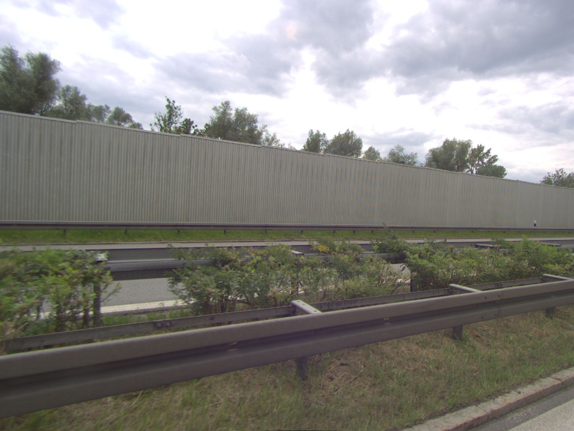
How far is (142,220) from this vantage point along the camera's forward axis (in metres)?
14.0

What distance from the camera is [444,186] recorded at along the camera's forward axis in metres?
25.3

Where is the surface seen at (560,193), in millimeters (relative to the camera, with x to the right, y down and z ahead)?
(27095, -2086, 33783)

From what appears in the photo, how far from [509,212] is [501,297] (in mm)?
30822

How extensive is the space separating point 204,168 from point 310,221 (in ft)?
18.6

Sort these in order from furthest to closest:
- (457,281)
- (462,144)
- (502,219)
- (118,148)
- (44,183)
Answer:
(462,144) > (502,219) > (118,148) > (44,183) > (457,281)

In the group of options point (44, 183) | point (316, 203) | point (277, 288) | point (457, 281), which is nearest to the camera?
point (277, 288)

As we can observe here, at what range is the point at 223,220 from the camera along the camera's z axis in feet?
50.8

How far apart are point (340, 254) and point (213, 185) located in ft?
45.8

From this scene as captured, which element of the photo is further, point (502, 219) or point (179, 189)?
point (502, 219)

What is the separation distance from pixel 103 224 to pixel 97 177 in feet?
8.61

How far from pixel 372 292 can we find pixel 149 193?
14330 millimetres

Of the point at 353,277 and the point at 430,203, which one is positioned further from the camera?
the point at 430,203

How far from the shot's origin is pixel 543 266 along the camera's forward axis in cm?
509

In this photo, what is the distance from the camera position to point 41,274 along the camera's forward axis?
108 inches

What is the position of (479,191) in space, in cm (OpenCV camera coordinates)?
(1523, -183, 2732)

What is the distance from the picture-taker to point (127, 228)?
573 inches

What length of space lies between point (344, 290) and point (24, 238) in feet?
41.7

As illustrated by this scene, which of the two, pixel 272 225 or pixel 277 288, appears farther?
pixel 272 225

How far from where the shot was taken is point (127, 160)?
1549 centimetres

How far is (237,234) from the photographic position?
15.6m

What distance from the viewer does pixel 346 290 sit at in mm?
3393

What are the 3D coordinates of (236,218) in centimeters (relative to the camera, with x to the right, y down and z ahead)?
(-251, 14, 1786)
